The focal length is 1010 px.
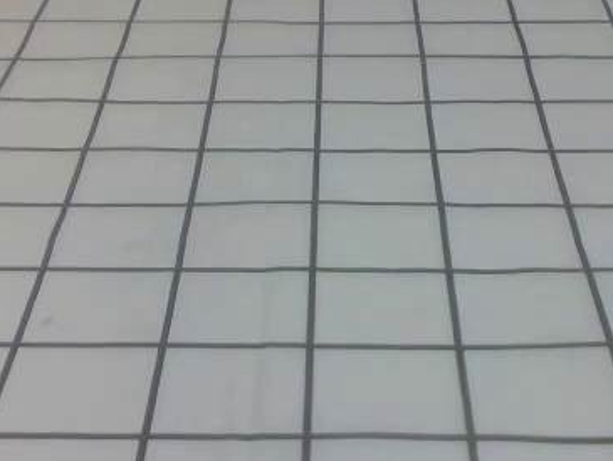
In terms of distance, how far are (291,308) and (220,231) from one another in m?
0.05

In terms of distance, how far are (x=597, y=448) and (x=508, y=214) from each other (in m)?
0.11

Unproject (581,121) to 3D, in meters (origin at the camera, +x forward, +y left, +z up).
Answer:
(0.425, -0.114, 0.045)

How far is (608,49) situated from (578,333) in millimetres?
197

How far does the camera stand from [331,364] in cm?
31.4

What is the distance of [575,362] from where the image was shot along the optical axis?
12.28 inches

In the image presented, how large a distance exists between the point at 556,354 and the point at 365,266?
0.07m

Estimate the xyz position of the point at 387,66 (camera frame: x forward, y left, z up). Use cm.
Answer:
(46.8, -3.7, 7.4)

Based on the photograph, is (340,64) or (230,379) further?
(340,64)

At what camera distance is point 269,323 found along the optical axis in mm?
330

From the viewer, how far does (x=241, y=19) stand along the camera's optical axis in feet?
1.67

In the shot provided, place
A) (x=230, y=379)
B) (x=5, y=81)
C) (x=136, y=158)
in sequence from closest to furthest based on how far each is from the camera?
1. (x=230, y=379)
2. (x=136, y=158)
3. (x=5, y=81)

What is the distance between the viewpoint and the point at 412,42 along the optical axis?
19.10 inches

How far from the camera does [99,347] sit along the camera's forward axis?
0.32 m

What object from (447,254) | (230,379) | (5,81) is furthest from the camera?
(5,81)

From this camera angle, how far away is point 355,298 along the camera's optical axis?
33.9cm

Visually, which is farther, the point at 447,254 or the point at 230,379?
the point at 447,254

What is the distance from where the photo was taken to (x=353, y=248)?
0.36m

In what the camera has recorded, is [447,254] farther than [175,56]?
No

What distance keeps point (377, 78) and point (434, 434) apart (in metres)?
0.21

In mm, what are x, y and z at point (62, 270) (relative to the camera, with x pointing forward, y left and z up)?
(356, 85, -14)

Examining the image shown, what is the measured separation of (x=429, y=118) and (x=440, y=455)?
0.606ft

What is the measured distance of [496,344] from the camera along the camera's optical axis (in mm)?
320
